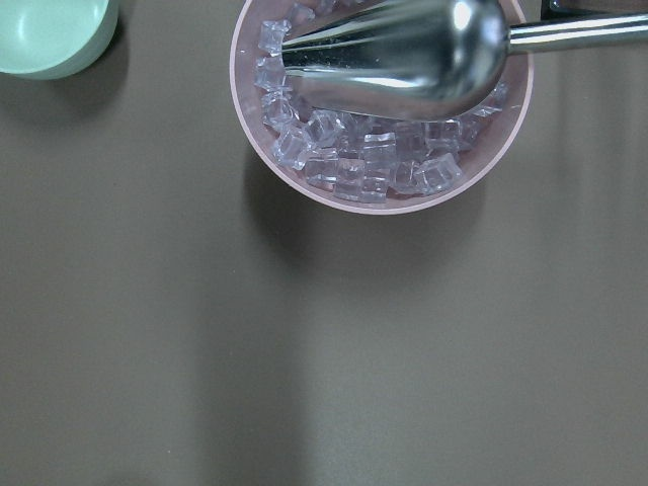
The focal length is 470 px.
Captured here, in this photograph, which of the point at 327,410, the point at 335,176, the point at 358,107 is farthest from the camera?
the point at 327,410

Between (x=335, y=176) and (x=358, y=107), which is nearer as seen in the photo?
(x=358, y=107)

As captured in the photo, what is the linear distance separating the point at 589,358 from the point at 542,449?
0.08 metres

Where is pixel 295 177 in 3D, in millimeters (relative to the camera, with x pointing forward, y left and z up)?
(326, 21, 45)

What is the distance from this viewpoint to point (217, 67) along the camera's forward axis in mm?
407

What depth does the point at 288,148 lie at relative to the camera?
0.33 m

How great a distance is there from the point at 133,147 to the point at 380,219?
0.725ft

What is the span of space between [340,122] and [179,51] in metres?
0.17

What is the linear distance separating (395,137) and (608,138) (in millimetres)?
194

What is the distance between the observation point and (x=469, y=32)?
11.19 inches

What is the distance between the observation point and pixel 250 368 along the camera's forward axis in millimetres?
388

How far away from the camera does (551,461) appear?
0.38 metres

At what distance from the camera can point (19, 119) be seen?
408mm

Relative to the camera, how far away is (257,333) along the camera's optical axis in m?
0.39

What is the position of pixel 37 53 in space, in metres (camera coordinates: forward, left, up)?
(0.402, 0.248, 0.162)

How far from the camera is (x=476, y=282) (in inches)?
15.29

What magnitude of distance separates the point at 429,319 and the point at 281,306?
12.3cm

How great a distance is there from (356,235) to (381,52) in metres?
0.15

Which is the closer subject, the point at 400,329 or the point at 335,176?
the point at 335,176

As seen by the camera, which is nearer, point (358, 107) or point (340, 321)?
point (358, 107)

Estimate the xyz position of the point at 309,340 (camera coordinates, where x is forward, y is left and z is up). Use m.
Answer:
(0.389, 0.013, -0.082)

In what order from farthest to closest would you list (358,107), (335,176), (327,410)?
(327,410)
(335,176)
(358,107)

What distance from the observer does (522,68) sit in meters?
0.31
